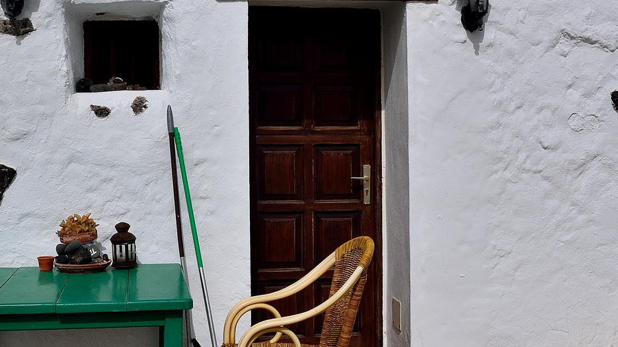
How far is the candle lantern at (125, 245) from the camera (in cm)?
321.1
